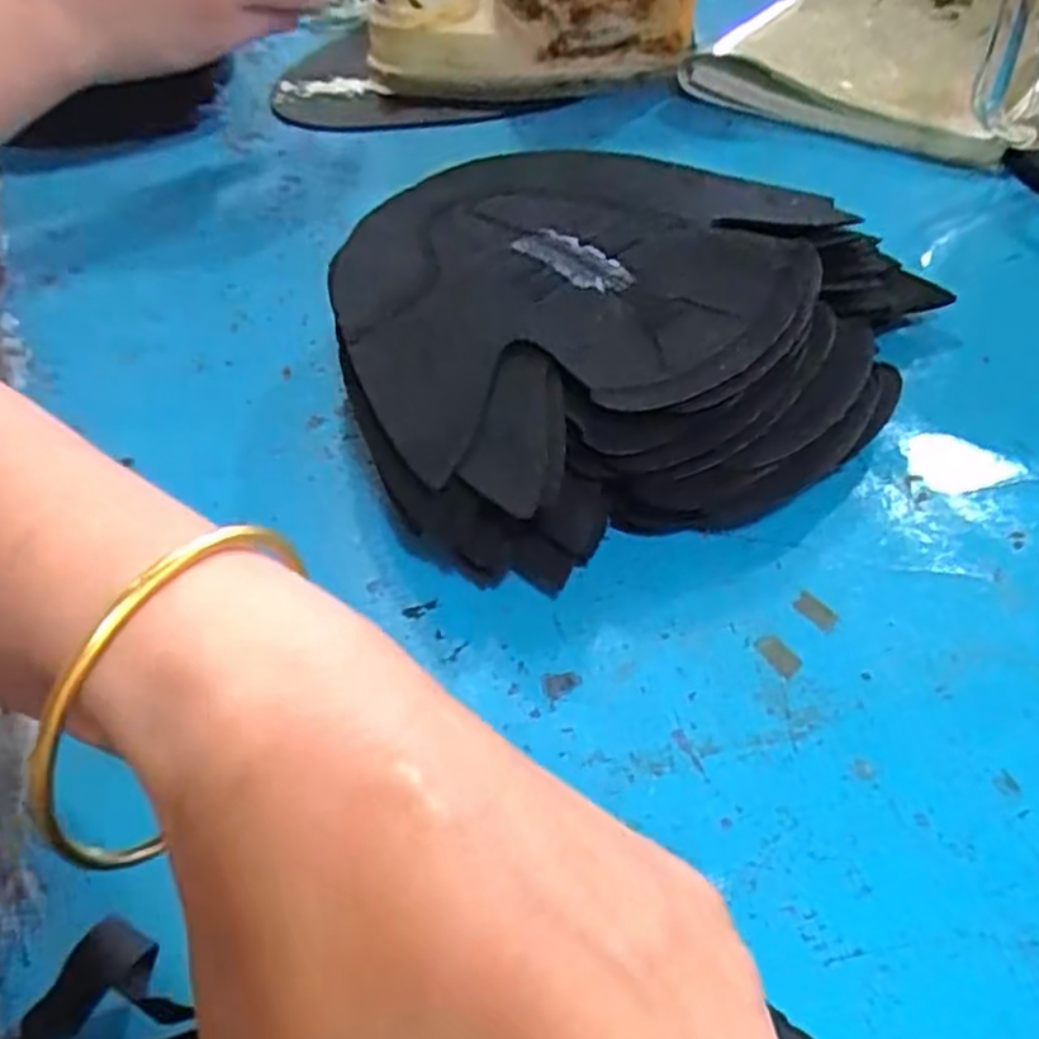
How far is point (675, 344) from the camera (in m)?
0.301
